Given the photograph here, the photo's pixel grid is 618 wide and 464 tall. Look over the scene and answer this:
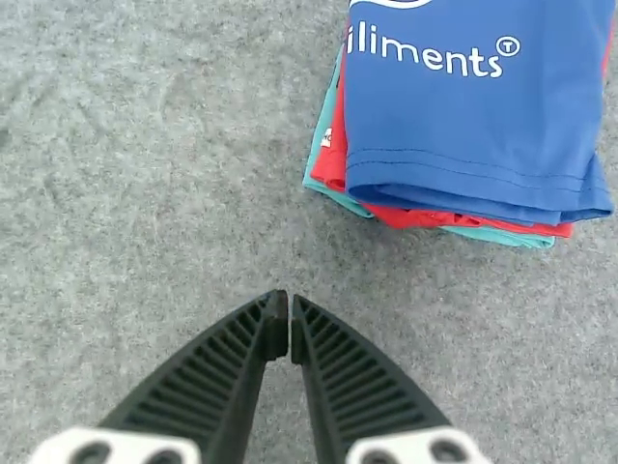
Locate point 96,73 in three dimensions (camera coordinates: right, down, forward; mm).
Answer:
(-128, -91, 251)

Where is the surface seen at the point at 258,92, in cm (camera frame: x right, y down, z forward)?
(-3.6, -8.5, 26.4)

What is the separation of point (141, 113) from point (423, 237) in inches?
7.01

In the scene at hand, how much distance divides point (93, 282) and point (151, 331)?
0.128 feet

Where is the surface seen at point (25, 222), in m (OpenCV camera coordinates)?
(-0.152, -0.005, 0.226)

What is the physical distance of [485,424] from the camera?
238 millimetres

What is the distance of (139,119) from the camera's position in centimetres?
24.8

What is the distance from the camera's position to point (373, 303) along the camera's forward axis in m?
0.24

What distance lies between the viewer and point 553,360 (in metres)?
0.25

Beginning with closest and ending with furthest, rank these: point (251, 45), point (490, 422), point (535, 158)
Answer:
point (535, 158) < point (490, 422) < point (251, 45)

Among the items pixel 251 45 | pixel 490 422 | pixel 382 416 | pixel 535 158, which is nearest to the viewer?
pixel 382 416

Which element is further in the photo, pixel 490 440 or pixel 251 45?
pixel 251 45

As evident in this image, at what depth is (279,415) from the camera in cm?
22.3

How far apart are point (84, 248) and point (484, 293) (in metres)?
0.22

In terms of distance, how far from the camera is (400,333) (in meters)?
0.24

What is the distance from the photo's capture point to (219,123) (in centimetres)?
25.5

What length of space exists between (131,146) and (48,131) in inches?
1.74

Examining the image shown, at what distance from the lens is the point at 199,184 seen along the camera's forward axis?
245mm

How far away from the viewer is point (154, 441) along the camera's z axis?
74 mm

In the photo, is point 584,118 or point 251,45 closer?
point 584,118

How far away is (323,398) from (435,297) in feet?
0.57

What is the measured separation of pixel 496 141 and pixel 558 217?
0.158ft
